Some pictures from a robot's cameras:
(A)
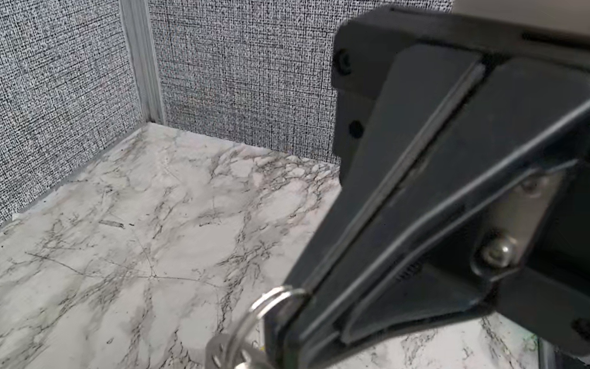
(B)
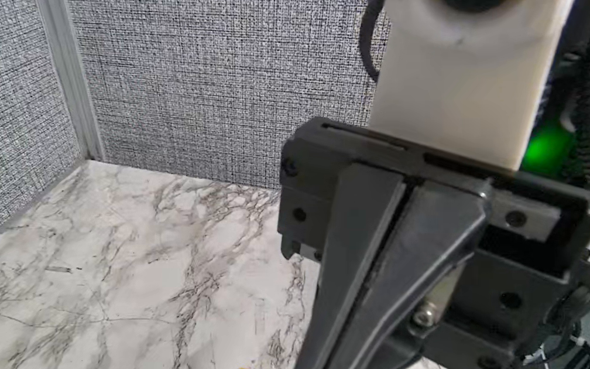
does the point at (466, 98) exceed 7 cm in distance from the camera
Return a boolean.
true

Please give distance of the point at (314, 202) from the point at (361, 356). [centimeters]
roughly 7.4 cm

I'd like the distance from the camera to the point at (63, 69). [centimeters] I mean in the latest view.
roughly 75.9 cm

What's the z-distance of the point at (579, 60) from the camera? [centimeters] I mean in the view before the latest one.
roughly 10.1 cm

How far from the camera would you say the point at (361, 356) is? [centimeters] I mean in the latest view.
roughly 9.9 cm

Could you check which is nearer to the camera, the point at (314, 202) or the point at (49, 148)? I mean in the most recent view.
the point at (314, 202)

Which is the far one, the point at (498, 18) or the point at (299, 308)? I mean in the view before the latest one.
the point at (498, 18)

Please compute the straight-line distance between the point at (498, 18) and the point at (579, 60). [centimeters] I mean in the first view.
roughly 3.4 cm

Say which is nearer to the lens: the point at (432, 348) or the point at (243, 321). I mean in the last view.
the point at (432, 348)

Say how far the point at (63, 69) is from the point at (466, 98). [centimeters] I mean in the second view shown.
roughly 82.5 cm

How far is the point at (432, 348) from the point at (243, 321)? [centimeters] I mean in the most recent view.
roughly 36.3 cm

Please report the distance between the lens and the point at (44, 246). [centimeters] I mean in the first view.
roughly 50.6 cm

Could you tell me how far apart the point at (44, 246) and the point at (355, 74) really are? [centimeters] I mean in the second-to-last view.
roughly 53.8 cm

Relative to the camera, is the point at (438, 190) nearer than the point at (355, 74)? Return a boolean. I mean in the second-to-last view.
true

